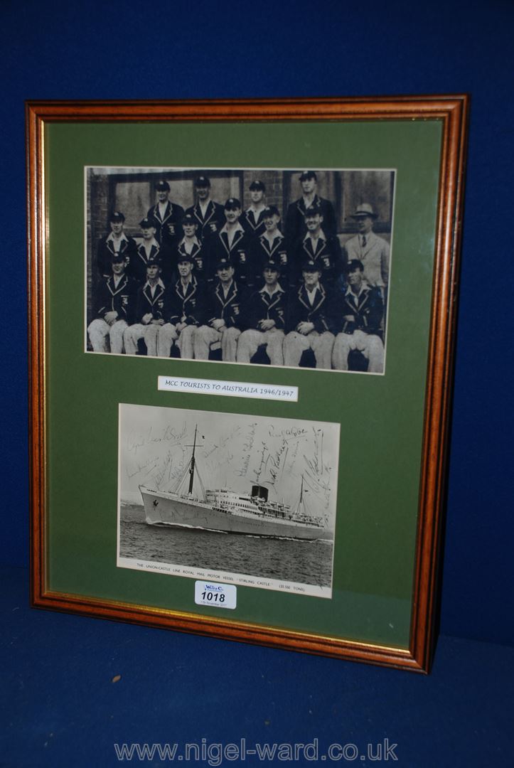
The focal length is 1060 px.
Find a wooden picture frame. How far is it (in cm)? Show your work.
Position in the image: (349, 404)
Edge pixels: (234, 104), (270, 643)
Span in pixels = sqrt((270 - 234)^2 + (643 - 104)^2) = 540 px
True span: about 47.3 cm
Distance from the camera = focal length * true span / span in pixels = 1060 * 47.3 / 540 = 92.8 cm
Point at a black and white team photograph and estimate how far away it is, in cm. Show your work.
Position in the image: (241, 266)
Edge pixels: (87, 259), (389, 272)
Span in pixels = sqrt((389 - 87)^2 + (272 - 259)^2) = 302 px
True span: about 26.3 cm
Distance from the camera = focal length * true span / span in pixels = 1060 * 26.3 / 302 = 92.3 cm
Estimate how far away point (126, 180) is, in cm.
93.7
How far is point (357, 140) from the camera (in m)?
0.884
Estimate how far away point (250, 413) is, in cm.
93.9
